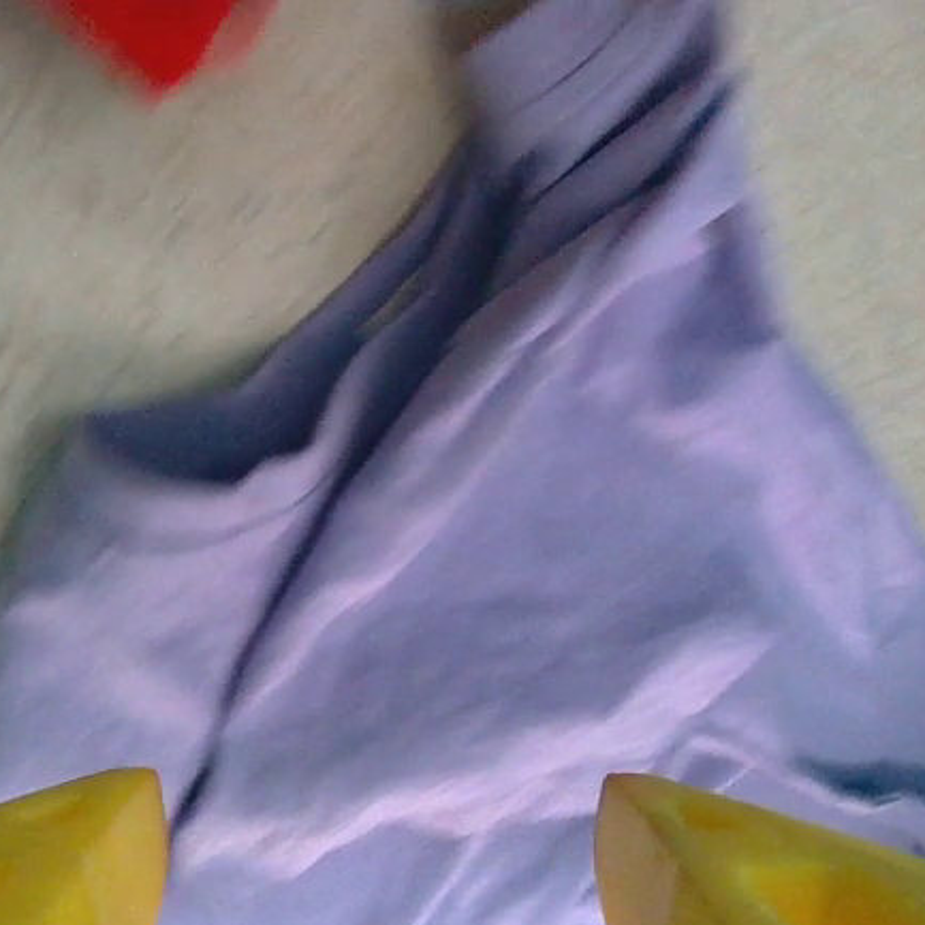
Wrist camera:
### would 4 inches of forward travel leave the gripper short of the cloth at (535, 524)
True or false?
True

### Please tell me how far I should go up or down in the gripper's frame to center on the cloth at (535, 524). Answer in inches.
1.2 down

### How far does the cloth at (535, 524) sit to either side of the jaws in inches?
1.6 to the right

